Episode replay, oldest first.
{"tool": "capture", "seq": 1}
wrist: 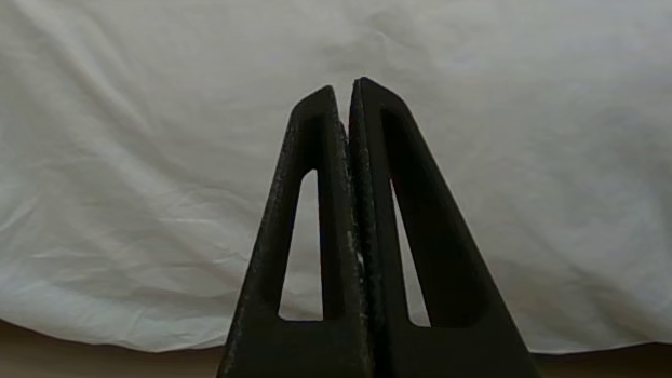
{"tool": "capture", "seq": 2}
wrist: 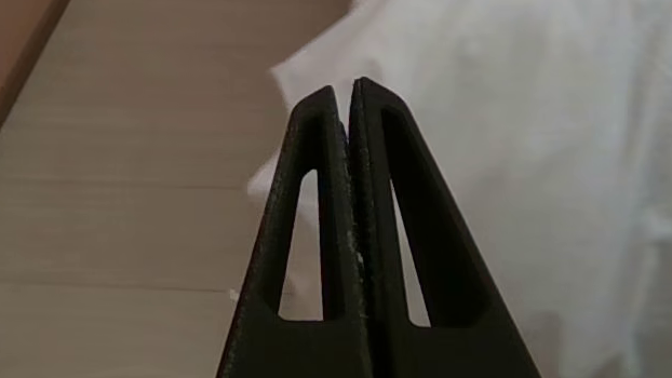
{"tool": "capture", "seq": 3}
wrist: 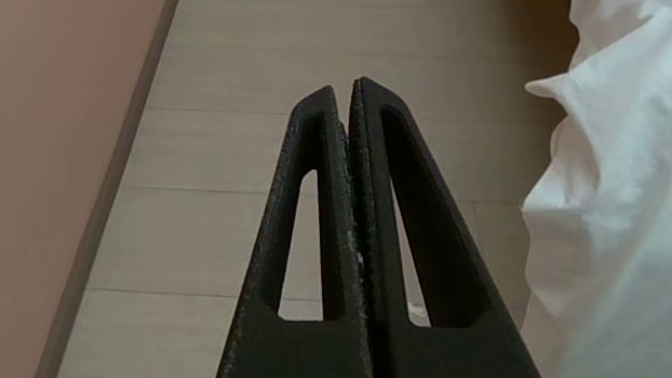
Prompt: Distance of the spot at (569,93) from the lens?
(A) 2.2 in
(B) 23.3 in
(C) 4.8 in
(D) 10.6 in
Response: (B) 23.3 in

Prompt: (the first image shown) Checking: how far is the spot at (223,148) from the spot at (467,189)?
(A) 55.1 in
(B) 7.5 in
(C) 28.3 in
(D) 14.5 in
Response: (B) 7.5 in

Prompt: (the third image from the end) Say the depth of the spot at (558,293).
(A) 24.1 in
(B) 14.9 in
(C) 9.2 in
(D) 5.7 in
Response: (A) 24.1 in

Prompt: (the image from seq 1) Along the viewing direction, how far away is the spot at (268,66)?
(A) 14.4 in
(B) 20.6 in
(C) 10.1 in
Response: (B) 20.6 in

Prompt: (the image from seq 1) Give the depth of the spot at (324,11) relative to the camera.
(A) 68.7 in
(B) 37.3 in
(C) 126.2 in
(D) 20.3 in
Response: (D) 20.3 in

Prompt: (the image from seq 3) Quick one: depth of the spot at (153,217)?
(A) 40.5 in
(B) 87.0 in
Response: (A) 40.5 in

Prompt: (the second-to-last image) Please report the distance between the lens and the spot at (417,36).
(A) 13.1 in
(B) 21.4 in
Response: (B) 21.4 in

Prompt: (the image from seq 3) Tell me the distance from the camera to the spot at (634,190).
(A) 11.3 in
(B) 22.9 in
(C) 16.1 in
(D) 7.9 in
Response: (B) 22.9 in

